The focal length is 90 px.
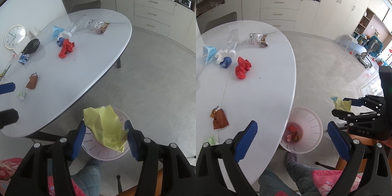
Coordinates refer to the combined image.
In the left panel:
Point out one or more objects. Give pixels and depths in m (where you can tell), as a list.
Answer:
- round clock (14, 37)
- yellow crumpled paper (105, 128): 0.102 m

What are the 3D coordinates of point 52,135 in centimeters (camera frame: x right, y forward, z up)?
(-37.2, 63.6, -29.9)

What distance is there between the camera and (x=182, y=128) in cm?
69.3

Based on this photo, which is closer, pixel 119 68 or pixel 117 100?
pixel 117 100

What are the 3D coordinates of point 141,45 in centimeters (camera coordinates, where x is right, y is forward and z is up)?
(72.4, 126.5, 90.4)

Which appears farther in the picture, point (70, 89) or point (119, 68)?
point (119, 68)

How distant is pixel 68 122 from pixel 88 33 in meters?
0.921

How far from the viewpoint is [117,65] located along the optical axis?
112.4cm

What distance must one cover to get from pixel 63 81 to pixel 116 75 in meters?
0.949

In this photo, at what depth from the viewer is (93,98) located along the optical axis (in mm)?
1064

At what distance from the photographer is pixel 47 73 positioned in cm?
29.6

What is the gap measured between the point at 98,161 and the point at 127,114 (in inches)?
22.21

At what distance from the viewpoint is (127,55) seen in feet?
4.019

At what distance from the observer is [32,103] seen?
0.260 m

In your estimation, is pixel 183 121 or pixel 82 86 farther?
pixel 183 121

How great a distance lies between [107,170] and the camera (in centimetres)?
72.8

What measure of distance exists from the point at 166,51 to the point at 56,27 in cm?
165.8

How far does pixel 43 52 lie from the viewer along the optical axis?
1.256 ft
